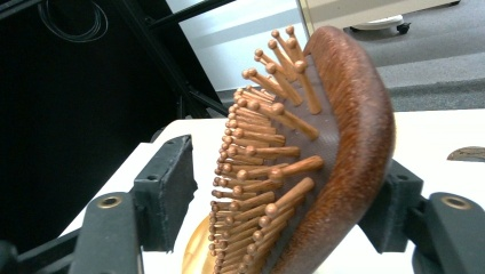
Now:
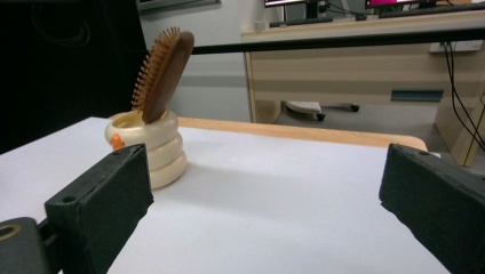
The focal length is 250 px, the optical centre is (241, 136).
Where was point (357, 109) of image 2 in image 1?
[457, 2]
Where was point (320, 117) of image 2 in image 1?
[403, 28]
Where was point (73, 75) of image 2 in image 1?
[109, 71]
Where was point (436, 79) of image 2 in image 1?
out of view
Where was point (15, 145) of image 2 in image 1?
[87, 160]
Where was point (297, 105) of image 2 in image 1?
[368, 23]
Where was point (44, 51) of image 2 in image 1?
[71, 56]
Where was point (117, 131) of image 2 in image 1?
out of view
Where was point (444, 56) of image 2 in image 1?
out of view
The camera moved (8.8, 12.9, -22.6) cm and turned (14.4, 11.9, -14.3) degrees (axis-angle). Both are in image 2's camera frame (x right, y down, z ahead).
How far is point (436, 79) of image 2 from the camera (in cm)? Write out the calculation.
Same point in image 1: out of view, so can't triangulate
Estimated depth ≈ 116.1 cm
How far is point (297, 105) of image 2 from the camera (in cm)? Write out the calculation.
Same point in image 1: (368, 23)
Lens distortion: small
Without the rotation = (368, 23) rotated by (-14.4, -11.9, 14.3) degrees = (316, 121)
Shift in x = 316 - 297 = 19 px
Pixels from centre = 316 - 241 = 75 px
Depth = (focal length × move right - pixels from centre × move ahead) / shift = (250 × 8.8 - 75 × (-22.6)) / 19 = (2200 - (-1695)) / 19 = 3895 / 19 = 205.0 cm
